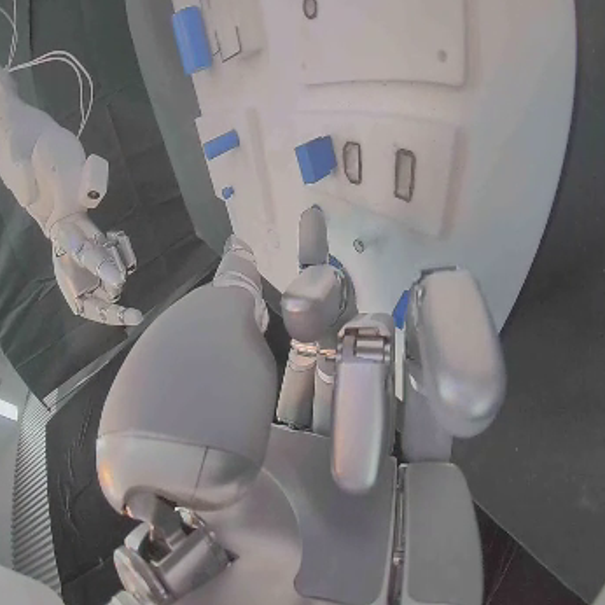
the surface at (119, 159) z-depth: 76.7 centimeters
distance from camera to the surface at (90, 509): 58.6 centimeters
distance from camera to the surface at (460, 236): 11.8 centimeters
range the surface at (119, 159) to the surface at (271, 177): 100.1 centimeters
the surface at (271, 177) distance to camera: 23.7 centimeters
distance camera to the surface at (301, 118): 16.0 centimeters
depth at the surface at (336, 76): 11.8 centimeters
